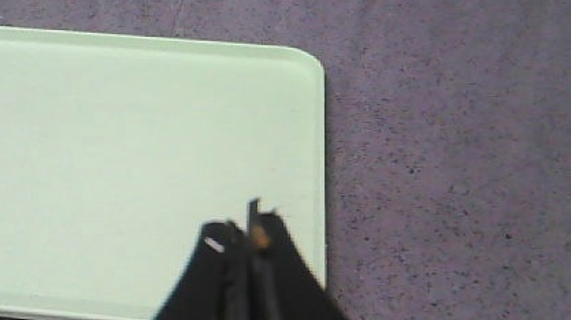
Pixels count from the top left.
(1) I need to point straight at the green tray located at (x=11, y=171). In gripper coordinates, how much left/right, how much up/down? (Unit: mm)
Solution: left: 143; down: 129
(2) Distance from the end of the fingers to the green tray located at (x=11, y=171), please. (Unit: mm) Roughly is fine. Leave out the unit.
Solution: 341
